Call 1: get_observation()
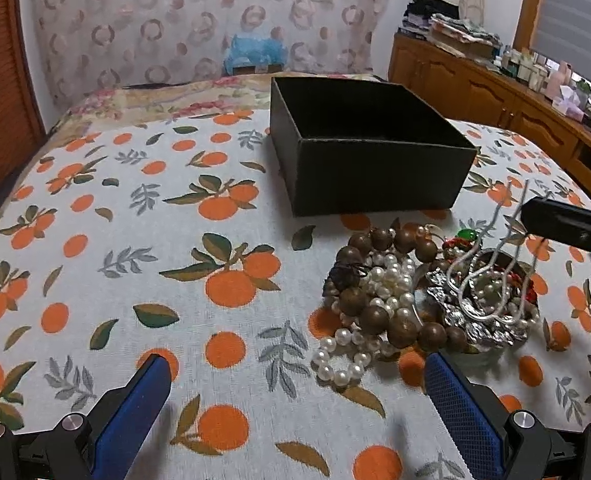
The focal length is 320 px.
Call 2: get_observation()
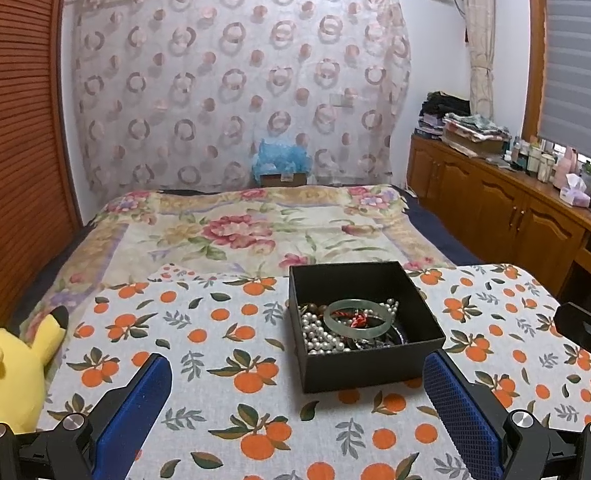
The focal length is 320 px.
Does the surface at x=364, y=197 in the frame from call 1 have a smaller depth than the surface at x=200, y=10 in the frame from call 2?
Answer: Yes
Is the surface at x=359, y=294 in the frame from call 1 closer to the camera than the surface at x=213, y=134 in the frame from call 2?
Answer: Yes
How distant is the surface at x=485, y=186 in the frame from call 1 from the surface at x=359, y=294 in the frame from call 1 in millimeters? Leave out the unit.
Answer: 210
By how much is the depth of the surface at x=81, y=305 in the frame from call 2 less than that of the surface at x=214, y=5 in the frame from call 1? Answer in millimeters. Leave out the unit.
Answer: 843
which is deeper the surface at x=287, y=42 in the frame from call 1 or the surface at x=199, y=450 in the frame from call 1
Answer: surface at x=287, y=42 in the frame from call 1
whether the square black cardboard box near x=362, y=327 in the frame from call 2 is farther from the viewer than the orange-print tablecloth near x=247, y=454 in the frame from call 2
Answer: Yes
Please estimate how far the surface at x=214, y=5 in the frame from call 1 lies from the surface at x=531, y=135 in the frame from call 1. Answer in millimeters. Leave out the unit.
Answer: 1849
